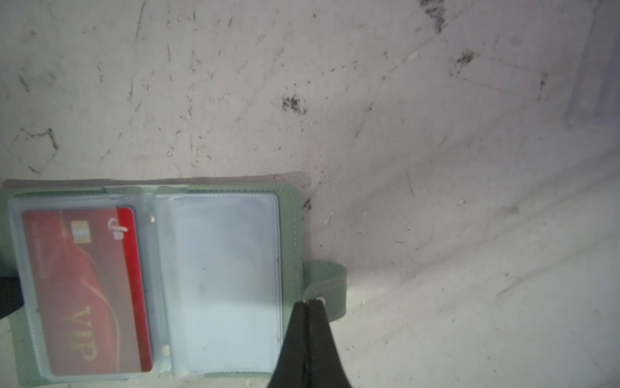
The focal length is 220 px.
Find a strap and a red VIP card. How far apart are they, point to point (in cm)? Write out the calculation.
Strap: pixel (324, 274), depth: about 12.2 cm
Red VIP card: pixel (82, 243), depth: about 11.4 cm
Difference in the image plane: about 12.9 cm
Depth difference = 12.2 - 11.4 = 0.8 cm
Straight-line distance = sqrt(difference in the image plane^2 + depth difference^2) = sqrt(12.9^2 + 0.8^2) = 12.9 cm
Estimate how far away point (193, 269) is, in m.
0.12
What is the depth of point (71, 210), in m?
0.11
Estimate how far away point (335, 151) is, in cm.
11.5
